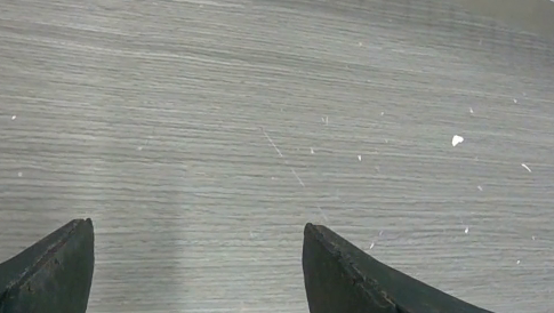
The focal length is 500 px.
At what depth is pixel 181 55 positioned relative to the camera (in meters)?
0.287

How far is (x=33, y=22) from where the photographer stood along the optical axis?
0.253 m

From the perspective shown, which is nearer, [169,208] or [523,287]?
[169,208]

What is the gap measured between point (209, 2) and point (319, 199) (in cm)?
13.8

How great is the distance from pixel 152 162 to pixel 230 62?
0.079 metres

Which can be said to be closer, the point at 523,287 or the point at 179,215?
the point at 179,215

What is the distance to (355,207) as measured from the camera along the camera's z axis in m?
0.321

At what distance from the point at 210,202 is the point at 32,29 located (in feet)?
0.446

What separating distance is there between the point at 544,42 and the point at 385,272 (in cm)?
38.4

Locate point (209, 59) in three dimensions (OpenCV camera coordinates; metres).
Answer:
(-0.041, -0.058, 0.295)

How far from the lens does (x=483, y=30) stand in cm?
39.8

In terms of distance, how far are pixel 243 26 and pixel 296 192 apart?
0.351 feet

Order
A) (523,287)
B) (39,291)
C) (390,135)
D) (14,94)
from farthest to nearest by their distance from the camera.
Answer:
(523,287) → (390,135) → (14,94) → (39,291)

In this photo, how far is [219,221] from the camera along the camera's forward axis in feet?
0.917

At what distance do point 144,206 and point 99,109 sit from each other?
2.30 inches

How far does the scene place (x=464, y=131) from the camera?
1.218ft

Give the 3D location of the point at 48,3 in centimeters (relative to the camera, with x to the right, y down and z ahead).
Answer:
(-12.5, -8.4, 25.9)

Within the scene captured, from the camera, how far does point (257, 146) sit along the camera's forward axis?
0.298 meters

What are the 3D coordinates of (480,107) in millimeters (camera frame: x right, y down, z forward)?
(144, -34, 382)

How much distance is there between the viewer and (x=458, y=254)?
13.76 inches

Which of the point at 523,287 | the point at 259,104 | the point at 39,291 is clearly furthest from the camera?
the point at 523,287

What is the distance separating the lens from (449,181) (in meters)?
0.357

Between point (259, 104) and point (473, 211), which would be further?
point (473, 211)
